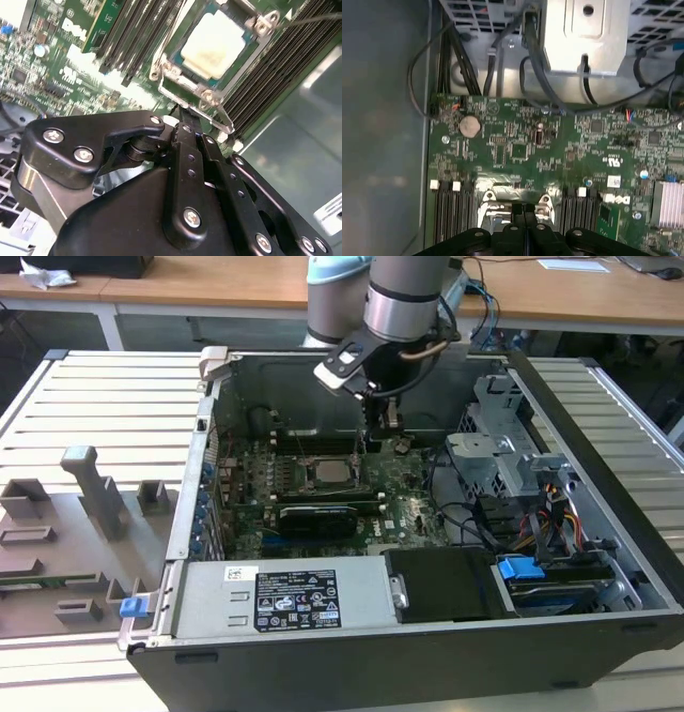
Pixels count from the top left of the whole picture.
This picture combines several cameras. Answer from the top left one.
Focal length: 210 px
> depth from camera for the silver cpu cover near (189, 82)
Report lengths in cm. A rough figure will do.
19
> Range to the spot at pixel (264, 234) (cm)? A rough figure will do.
7
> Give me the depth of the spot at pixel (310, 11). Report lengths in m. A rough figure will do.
0.17
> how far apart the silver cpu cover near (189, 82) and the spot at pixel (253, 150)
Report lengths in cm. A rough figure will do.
10
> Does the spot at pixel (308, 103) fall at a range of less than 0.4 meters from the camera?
yep
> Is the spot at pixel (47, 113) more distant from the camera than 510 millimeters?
nope
